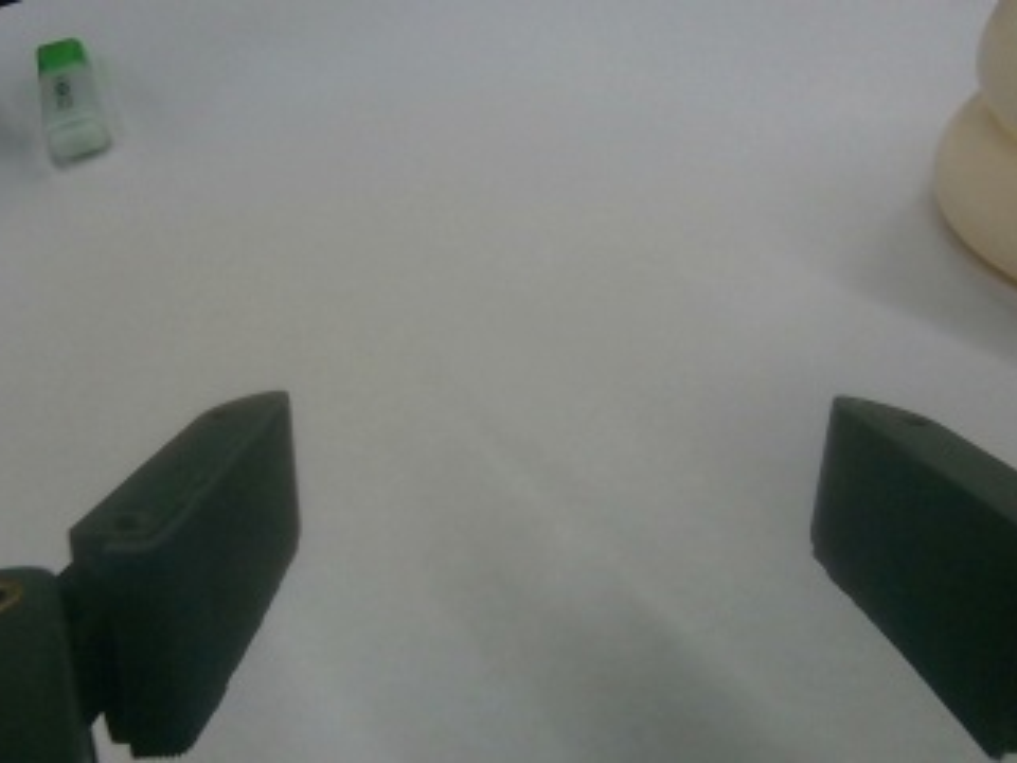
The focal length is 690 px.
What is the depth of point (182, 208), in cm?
26.3
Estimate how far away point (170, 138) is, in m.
0.303
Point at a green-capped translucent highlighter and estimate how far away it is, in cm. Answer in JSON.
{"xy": [74, 119], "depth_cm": 30.4}
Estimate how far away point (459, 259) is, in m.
0.225
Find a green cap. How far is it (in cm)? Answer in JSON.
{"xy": [58, 55], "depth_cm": 34.4}
